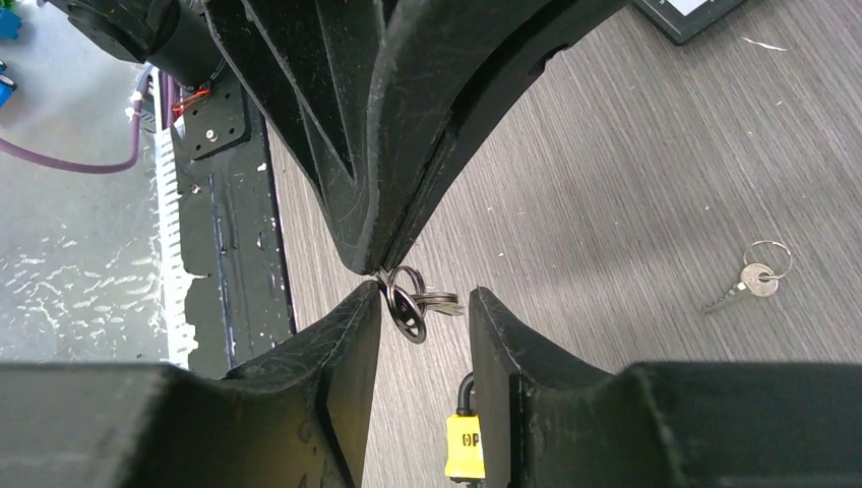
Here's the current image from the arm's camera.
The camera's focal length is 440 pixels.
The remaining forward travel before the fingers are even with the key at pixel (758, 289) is 5.9 cm.
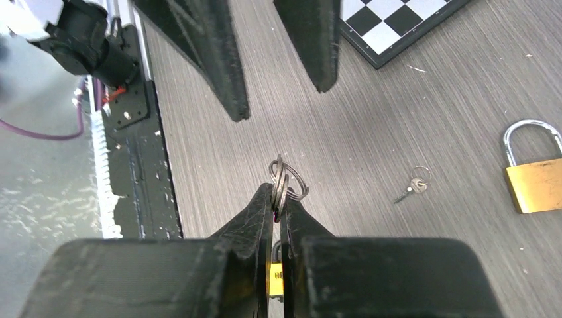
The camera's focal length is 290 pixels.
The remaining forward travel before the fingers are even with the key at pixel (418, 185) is 10.9 cm.
